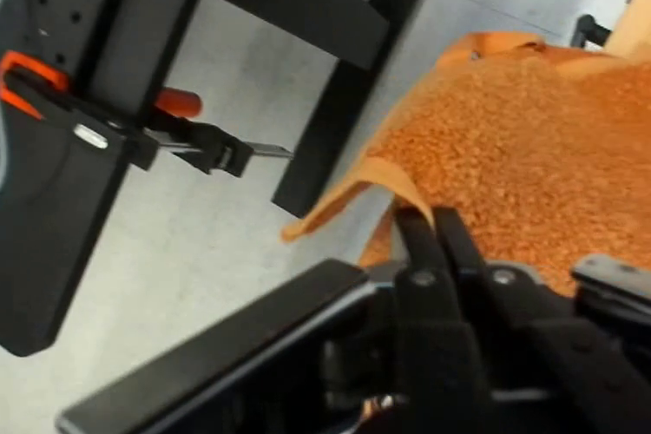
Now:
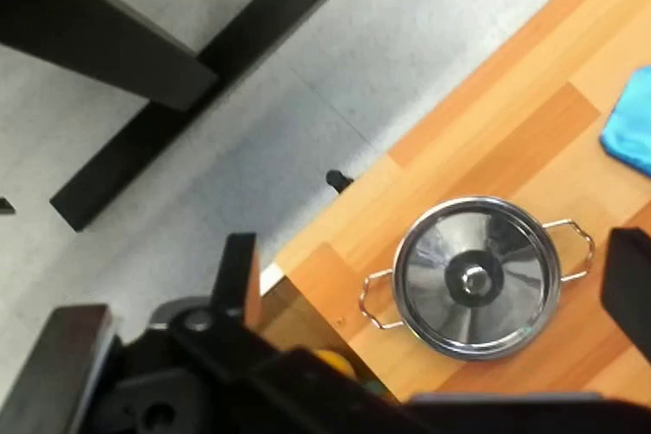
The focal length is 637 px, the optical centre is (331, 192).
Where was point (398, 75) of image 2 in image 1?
out of view
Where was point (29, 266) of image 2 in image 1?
[272, 268]
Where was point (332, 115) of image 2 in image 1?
[512, 23]
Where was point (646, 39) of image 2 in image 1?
out of view
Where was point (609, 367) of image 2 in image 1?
out of view
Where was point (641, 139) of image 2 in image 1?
out of view
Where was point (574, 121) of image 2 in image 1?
out of view
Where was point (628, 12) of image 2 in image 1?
out of view
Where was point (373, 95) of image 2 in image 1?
out of view
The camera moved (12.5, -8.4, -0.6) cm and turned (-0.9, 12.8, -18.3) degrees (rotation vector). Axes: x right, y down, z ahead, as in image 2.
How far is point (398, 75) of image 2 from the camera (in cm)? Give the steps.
In image 1: out of view, so can't triangulate
Depth: about 100.1 cm
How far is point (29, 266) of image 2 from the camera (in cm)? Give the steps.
In image 1: (272, 268)
Lens distortion: small
Corrected for the turn = (272, 268) rotated by (0.9, -12.8, 18.3) degrees = (105, 215)
Shift in x = 105 - 29 = 76 px
Pixels from centre = 105 - 331 = -226 px
Depth = (focal length * move right - pixels from centre * move ahead) / shift = (637 * 12.5 - (-226) * (-0.6)) / 76 = (7962.5 - 135.6) / 76 = 7826.9 / 76 = 103.0 cm
